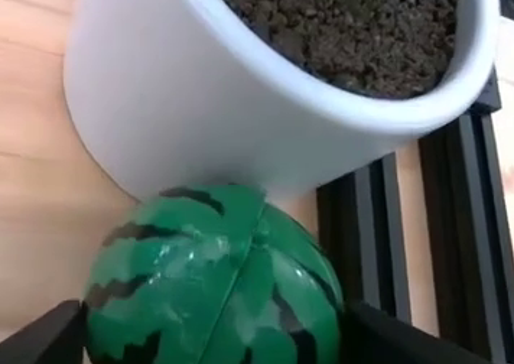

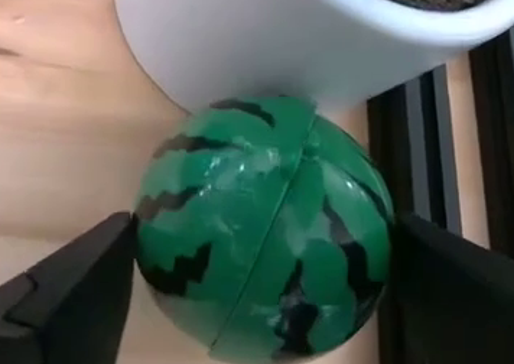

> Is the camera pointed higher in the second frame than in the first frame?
No
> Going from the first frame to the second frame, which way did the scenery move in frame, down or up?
Up
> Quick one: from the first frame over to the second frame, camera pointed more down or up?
Down
